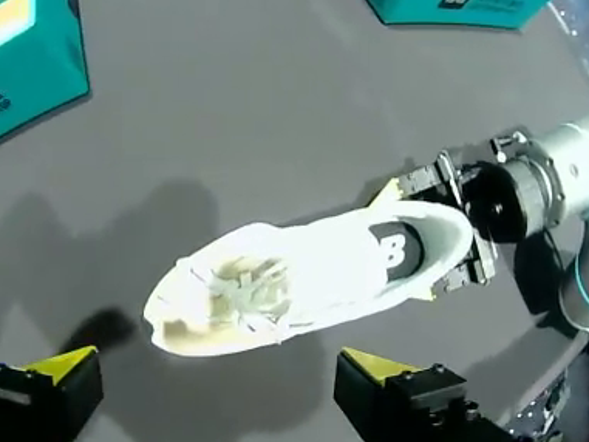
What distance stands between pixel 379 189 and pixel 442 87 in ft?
0.627

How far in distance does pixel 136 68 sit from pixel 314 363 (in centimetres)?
38.6

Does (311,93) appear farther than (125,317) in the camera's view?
Yes

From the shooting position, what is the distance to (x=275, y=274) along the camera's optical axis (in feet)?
0.759

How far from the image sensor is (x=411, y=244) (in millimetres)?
308

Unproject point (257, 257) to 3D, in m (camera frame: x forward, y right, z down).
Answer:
(0.242, -0.027, 0.027)

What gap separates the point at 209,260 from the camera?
0.791ft

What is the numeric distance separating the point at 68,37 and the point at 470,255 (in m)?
0.477

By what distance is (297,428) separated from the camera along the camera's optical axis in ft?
0.999

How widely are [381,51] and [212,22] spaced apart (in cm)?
21.7

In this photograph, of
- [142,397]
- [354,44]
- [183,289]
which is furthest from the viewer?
[354,44]

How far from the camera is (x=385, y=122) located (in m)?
0.365

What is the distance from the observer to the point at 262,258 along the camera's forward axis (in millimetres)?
241

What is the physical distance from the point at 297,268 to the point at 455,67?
15.48 inches

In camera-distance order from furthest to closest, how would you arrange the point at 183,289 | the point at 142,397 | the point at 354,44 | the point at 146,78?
the point at 354,44
the point at 146,78
the point at 142,397
the point at 183,289

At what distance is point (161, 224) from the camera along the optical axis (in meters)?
0.307

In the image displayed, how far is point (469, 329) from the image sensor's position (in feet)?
1.164

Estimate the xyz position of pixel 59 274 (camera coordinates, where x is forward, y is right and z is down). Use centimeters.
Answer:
(27.9, -24.7, 5.6)

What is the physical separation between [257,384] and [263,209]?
17.9 centimetres

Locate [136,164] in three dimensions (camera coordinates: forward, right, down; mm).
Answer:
(309, -162, -61)

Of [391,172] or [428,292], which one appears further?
[391,172]

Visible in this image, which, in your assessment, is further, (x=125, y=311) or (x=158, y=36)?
(x=158, y=36)

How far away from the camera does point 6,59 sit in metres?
0.184
